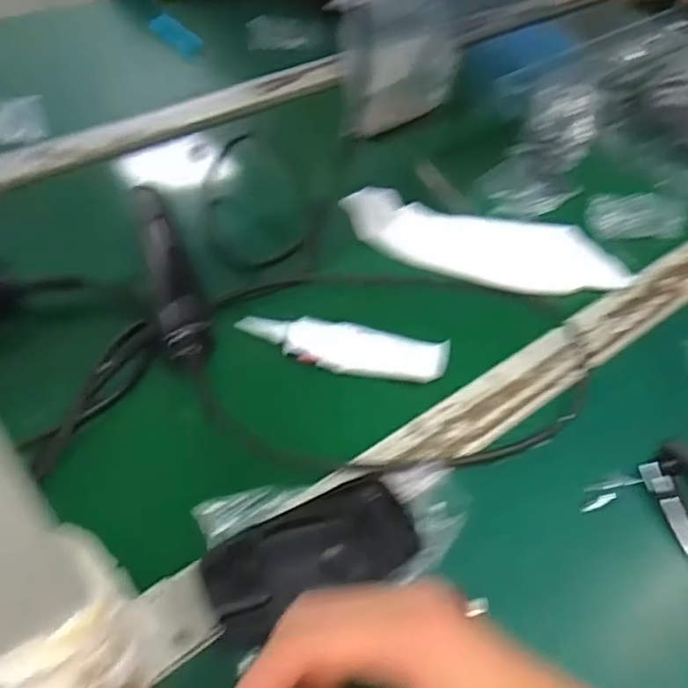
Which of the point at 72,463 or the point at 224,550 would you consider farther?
the point at 72,463

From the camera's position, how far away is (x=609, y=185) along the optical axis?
717 mm

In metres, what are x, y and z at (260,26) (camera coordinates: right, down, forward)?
(-0.104, -0.399, 0.818)

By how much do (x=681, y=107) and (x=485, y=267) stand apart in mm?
322

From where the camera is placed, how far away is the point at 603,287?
536 mm

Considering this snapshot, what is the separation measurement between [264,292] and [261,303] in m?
0.01

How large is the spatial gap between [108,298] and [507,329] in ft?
1.06

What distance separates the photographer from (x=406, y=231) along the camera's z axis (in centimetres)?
55.2

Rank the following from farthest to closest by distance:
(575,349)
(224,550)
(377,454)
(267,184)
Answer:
(267,184)
(575,349)
(377,454)
(224,550)

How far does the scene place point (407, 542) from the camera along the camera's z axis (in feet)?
1.19

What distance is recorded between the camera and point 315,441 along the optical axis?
512 mm

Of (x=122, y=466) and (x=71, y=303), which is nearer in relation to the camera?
(x=122, y=466)

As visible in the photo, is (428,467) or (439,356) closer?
(428,467)

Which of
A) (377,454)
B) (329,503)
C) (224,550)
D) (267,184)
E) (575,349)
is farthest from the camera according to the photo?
(267,184)

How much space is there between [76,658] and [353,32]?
59.0cm

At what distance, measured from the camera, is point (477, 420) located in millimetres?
436

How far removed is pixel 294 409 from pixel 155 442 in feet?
0.36

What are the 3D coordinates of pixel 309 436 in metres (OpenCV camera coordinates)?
(-0.027, 0.073, 0.511)

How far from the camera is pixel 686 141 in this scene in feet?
2.26

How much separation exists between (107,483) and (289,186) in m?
0.32

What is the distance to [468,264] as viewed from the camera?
21.32 inches

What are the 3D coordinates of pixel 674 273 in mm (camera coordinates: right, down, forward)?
(279, -60, 549)

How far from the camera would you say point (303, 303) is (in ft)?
1.73
